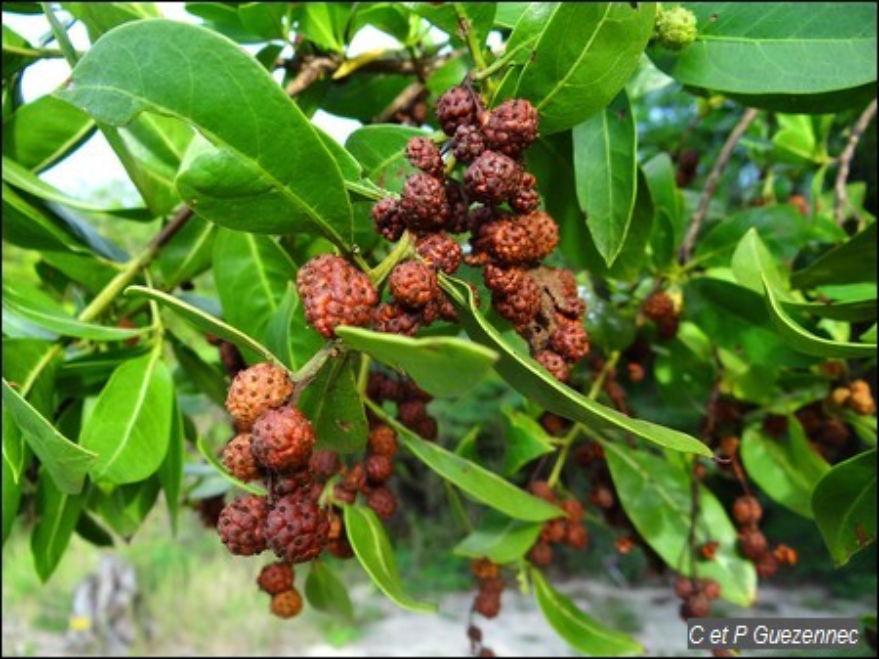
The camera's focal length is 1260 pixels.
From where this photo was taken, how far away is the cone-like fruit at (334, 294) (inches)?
Around 7.5 in.
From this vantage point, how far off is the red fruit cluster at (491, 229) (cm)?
Close to 21.0 cm.
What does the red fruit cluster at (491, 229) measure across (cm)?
It measures about 2.8 cm.
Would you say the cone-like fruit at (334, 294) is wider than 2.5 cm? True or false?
false
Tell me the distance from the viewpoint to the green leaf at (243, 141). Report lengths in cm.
Around 19.5 cm.
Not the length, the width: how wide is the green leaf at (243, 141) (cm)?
Roughly 2.3 cm.
